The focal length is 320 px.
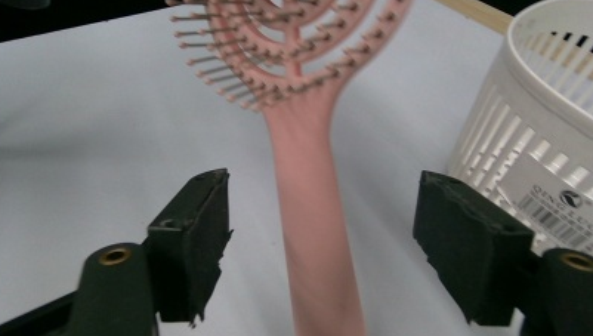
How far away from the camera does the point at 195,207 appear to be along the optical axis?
74mm

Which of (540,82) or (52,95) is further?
(52,95)

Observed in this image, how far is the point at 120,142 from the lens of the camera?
9.81 inches

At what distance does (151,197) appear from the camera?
0.217 m

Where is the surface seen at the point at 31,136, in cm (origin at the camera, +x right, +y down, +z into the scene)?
(-21.2, -2.5, 25.1)

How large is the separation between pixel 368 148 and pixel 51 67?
317 millimetres

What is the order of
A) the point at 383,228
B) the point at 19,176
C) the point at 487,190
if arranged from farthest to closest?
the point at 19,176 → the point at 383,228 → the point at 487,190

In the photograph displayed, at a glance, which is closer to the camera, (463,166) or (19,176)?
(463,166)

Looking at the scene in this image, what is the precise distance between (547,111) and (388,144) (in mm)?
124

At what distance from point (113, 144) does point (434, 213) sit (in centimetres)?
24.3

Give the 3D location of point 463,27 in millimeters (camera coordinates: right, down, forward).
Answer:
(189, -159, 364)

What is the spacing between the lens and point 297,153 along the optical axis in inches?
3.47

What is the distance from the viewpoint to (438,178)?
0.092 meters

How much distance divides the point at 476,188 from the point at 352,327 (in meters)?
0.125

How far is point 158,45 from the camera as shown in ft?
1.117

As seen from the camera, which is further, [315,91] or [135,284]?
[315,91]

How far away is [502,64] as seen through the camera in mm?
152

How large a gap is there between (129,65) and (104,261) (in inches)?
12.14

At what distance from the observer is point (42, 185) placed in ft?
0.729

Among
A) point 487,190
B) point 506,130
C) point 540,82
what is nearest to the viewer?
point 540,82

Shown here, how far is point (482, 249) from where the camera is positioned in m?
0.071

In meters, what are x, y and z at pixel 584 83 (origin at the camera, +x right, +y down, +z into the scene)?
(0.180, -0.053, 0.202)

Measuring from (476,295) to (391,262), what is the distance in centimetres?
12.0
